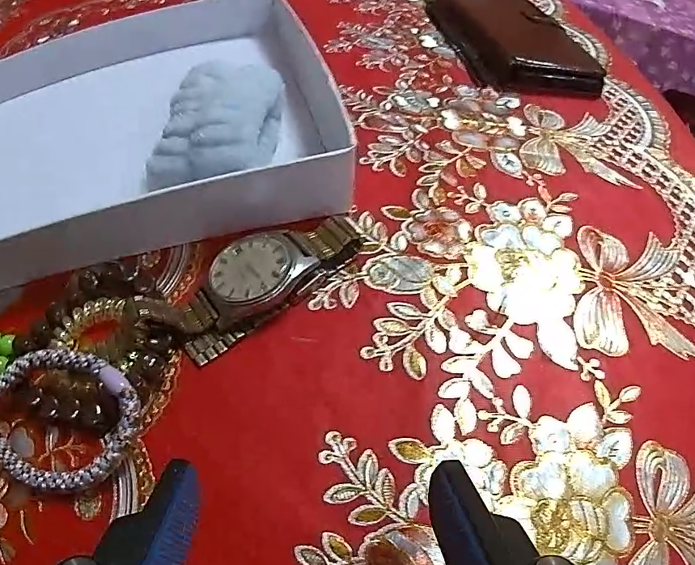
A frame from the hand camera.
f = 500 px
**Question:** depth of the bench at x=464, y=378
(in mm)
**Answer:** 166mm.

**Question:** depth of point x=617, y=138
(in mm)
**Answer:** 264mm.

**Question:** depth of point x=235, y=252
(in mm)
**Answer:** 186mm.

